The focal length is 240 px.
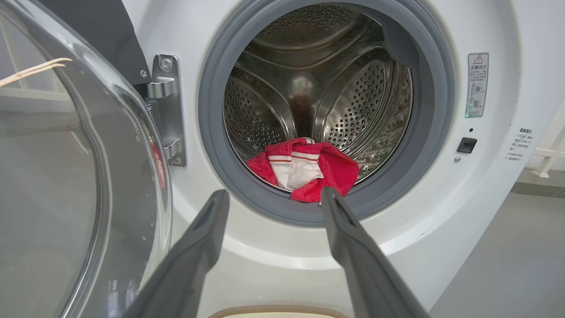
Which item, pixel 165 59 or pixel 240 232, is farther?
pixel 240 232

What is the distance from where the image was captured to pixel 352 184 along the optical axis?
398 mm

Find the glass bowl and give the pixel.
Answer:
[44,177]

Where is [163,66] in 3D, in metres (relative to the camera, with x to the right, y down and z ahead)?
(-0.124, -0.096, 0.239)

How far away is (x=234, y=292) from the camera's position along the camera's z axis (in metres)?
0.40

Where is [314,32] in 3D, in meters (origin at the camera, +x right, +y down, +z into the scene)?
(0.065, -0.261, 0.474)

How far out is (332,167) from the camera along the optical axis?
42.8 centimetres

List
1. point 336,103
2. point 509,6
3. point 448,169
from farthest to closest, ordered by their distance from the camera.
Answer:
point 336,103 > point 448,169 > point 509,6

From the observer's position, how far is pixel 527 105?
0.27m

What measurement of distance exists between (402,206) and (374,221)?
0.05 meters

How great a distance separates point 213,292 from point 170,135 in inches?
11.05

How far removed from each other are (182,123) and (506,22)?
1.223 ft

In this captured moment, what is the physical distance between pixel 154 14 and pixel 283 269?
0.37 metres

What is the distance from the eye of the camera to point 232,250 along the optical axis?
355 millimetres

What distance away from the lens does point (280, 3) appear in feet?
0.73

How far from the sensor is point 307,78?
0.56 metres

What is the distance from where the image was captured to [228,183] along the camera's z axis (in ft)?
1.03

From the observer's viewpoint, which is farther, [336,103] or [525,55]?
[336,103]
